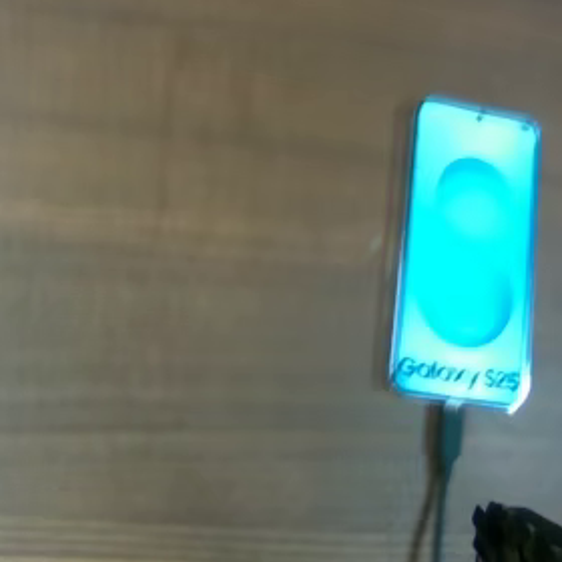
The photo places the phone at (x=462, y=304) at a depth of 31.5 cm.
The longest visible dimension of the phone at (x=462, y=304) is 14.7 cm.
